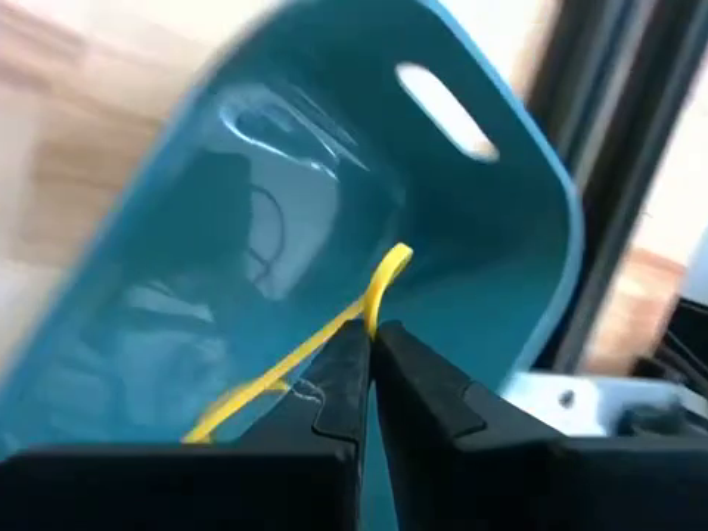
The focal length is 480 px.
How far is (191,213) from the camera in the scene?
0.13 m

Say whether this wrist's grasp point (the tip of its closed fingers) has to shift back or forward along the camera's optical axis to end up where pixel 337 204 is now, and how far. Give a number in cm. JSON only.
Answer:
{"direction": "forward", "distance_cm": 4.4}

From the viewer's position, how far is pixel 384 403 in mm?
92

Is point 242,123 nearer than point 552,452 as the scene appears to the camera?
No

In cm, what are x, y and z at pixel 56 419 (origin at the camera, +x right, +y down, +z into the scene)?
(-8.2, 4.3, 12.8)

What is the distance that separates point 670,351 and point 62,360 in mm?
332

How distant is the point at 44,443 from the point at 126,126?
0.09 m

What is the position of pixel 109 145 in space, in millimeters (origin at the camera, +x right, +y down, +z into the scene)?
(-62, -31, 118)

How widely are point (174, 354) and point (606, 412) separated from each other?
216 millimetres

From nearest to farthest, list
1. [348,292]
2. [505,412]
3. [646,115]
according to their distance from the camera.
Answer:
[505,412] → [348,292] → [646,115]

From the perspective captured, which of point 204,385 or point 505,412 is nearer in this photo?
point 505,412

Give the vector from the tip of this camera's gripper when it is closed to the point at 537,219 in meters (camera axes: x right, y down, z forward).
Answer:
(0.045, -0.031, 0.024)

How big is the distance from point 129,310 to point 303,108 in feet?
0.25

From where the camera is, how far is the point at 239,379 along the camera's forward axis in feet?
0.51

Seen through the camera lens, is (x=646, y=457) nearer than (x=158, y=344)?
Yes

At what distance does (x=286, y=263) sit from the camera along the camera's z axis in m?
0.15

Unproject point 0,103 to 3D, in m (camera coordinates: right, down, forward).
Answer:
(-0.081, -0.037, 0.105)

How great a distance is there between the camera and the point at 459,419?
6.4 cm

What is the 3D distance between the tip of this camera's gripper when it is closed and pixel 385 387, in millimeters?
19

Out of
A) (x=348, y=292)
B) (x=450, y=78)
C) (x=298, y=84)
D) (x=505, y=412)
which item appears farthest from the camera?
(x=348, y=292)

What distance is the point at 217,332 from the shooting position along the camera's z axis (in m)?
0.15

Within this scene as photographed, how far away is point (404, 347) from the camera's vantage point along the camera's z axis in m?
0.09

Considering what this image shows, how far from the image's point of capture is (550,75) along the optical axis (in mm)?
184

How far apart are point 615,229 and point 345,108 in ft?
0.48

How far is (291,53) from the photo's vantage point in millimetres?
118

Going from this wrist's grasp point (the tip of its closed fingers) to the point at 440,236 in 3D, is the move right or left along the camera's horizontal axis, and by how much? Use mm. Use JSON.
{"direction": "right", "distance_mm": 23}

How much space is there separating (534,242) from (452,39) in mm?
65
